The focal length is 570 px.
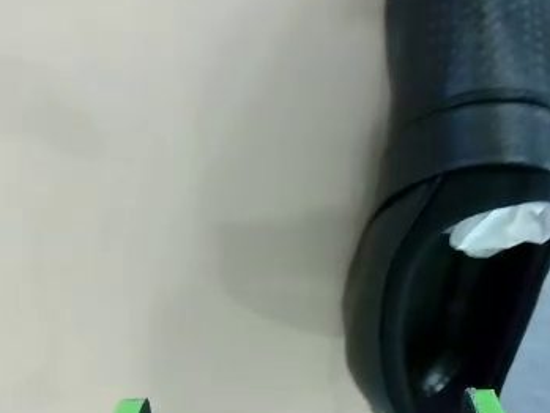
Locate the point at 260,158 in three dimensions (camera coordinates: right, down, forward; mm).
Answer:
(-7, -22, 263)

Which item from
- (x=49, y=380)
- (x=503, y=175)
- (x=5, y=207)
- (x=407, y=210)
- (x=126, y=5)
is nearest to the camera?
(x=503, y=175)

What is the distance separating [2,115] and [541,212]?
0.775 ft

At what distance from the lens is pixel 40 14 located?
0.237 metres

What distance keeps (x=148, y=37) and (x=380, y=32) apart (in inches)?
4.04

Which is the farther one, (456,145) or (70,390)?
(70,390)

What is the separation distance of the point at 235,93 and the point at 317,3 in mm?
54

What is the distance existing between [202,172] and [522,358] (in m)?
1.362

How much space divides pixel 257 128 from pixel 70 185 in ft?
0.308

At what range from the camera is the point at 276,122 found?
258mm

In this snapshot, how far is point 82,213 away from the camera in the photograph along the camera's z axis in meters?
0.269

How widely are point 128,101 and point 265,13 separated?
0.073m

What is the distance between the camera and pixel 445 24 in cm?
19.6

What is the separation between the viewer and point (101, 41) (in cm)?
24.2

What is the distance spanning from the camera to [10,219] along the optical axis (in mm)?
268

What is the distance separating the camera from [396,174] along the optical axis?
201mm

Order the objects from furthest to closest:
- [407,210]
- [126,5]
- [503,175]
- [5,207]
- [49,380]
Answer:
[49,380], [5,207], [126,5], [407,210], [503,175]

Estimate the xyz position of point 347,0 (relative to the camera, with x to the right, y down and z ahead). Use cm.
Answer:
(3.1, -9.1, 24.0)

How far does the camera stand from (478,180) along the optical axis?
173 millimetres

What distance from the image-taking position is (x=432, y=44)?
0.199 metres

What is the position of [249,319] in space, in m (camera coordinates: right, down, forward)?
(-0.013, 0.058, 0.291)

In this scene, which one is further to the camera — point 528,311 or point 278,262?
point 278,262
